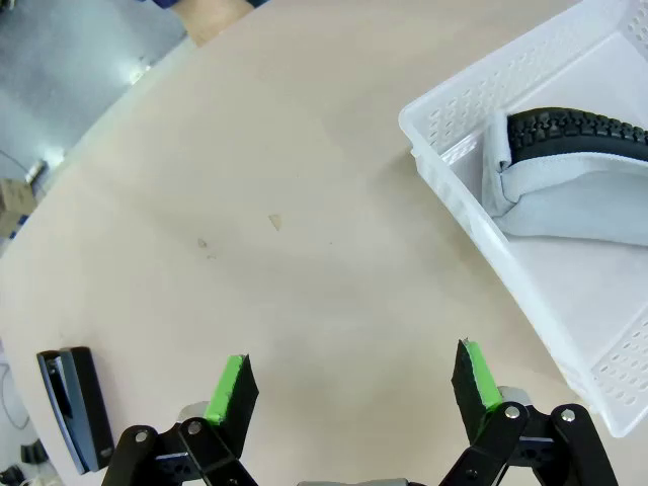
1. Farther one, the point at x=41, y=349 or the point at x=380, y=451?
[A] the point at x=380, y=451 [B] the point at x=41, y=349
B
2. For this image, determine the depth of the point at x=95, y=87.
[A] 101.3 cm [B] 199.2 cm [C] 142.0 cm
C
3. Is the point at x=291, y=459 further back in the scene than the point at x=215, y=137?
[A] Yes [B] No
B
